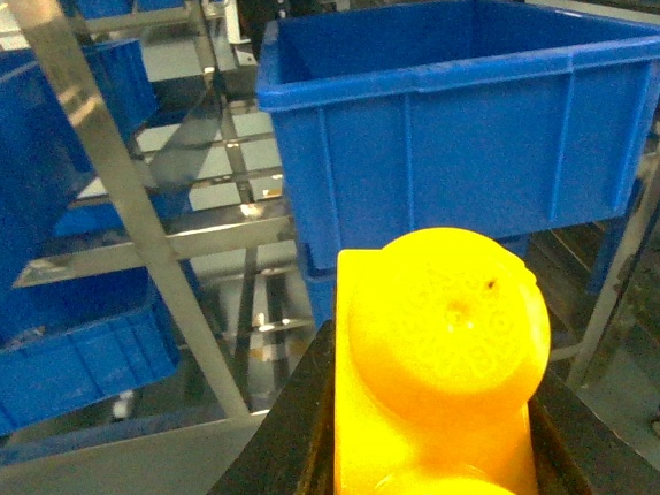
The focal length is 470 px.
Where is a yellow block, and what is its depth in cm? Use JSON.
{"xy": [440, 362], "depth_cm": 6.4}
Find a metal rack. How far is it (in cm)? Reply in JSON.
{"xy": [116, 190], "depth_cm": 48.3}
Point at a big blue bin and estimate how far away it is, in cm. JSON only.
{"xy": [475, 121], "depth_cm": 36.9}
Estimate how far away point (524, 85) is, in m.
0.359
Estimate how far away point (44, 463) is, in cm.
76.7
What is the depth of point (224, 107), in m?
1.153
